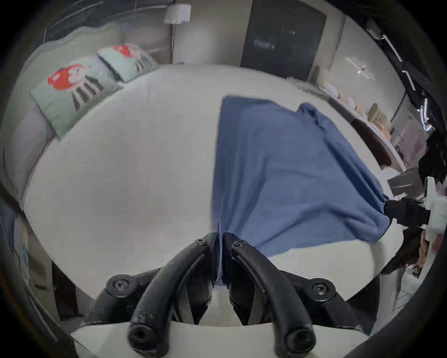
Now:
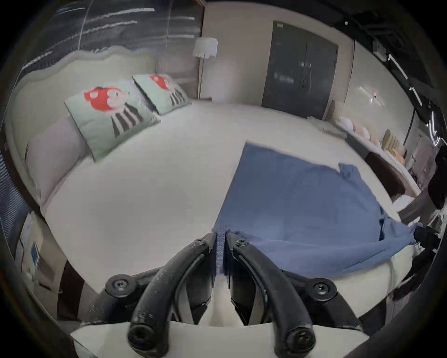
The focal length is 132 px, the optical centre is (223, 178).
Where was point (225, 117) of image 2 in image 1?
[191, 74]
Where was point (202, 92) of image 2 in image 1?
[174, 58]
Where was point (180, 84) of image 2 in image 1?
[149, 53]
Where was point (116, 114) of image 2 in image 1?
[77, 89]
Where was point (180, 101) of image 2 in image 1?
[146, 66]
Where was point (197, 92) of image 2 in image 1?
[170, 59]
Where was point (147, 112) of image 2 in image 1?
[108, 81]
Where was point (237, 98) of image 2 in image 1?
[213, 60]
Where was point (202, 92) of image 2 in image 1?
[175, 58]
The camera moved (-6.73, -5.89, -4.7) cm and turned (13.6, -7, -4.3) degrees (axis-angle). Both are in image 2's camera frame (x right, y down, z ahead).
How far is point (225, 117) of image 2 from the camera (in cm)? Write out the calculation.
Match in image 1: (191, 74)
Lens distortion: too large to triangulate
Estimated depth ≈ 74.8 cm
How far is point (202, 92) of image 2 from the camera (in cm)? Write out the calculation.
Match in image 1: (175, 58)
Lens distortion: too large to triangulate
Estimated depth ≈ 241.4 cm
